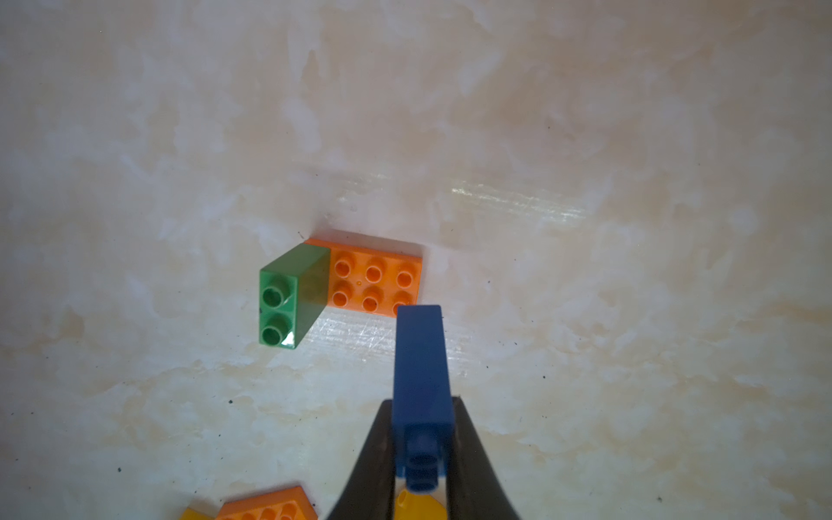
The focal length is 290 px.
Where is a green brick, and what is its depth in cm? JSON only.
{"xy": [296, 277], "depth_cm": 11.5}
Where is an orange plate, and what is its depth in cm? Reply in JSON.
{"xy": [374, 278], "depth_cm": 15.0}
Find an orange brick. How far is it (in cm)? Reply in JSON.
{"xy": [278, 502], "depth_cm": 20.1}
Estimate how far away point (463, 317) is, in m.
0.172
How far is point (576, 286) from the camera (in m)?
0.165
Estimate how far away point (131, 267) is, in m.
0.170
